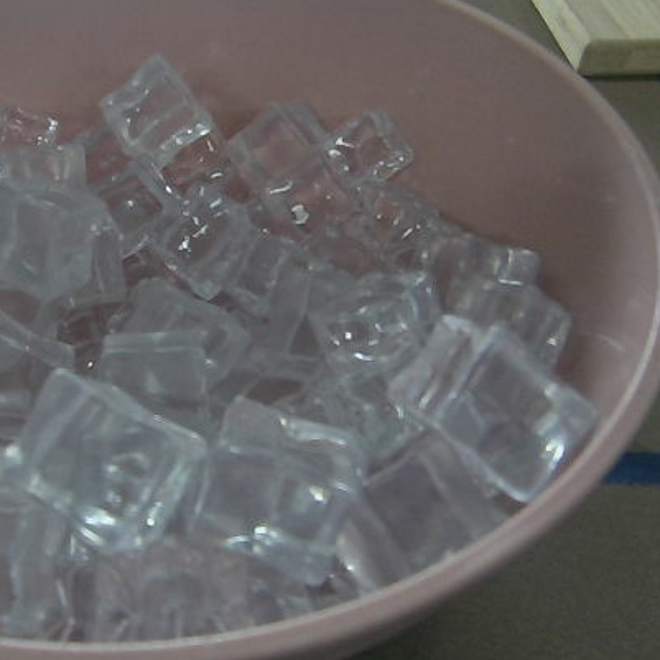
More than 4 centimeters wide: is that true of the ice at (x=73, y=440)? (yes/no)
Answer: No
